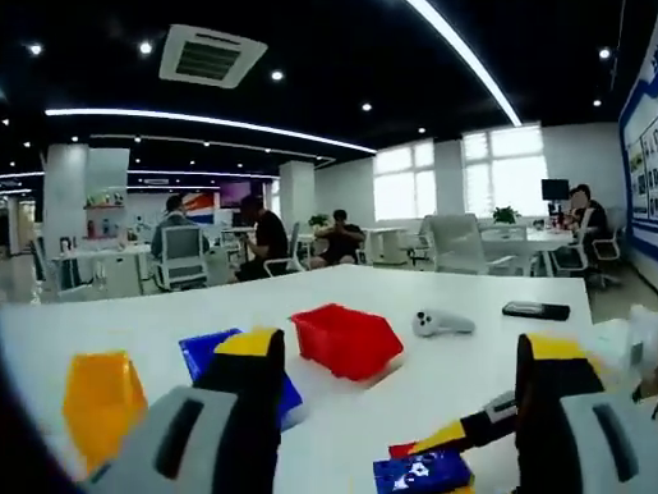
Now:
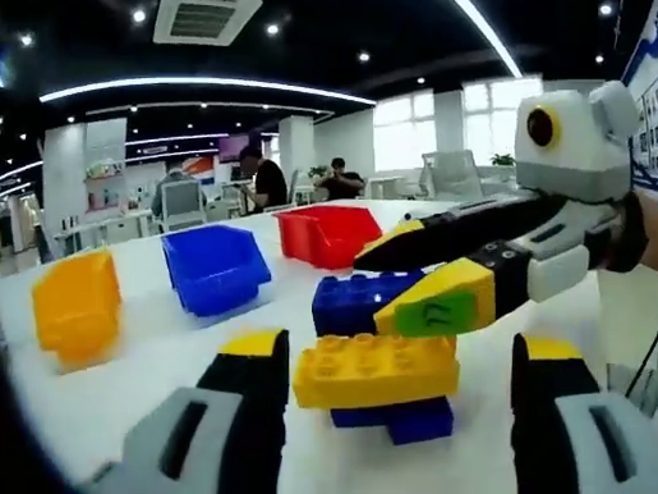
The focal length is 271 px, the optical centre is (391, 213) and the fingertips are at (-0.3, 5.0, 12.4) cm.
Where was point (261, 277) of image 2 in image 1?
[295, 401]
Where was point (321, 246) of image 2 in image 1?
[341, 357]
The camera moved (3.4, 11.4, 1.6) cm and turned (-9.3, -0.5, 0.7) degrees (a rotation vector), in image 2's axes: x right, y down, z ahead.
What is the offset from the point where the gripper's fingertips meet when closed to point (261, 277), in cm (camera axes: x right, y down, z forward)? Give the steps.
Same point in image 1: (295, 401)
Lens distortion: too large to triangulate
Estimated depth ≈ 27.8 cm
Right of the camera ≈ -14.9 cm
Down from the camera ≈ 7.3 cm
Offset = (right, down, depth) - fingertips = (-14.9, 7.3, 27.8) - (-0.3, 5.0, 12.4) = (-14.6, 2.3, 15.4) cm
Is that point where the fingertips would close? no
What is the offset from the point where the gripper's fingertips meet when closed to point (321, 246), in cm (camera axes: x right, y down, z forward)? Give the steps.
Same point in image 1: (341, 357)
Lens distortion: too large to triangulate
Estimated depth ≈ 37.4 cm
Right of the camera ≈ -10.0 cm
Down from the camera ≈ 4.7 cm
Offset = (right, down, depth) - fingertips = (-10.0, 4.7, 37.4) - (-0.3, 5.0, 12.4) = (-9.7, -0.3, 25.0) cm
Is that point where the fingertips would close? no
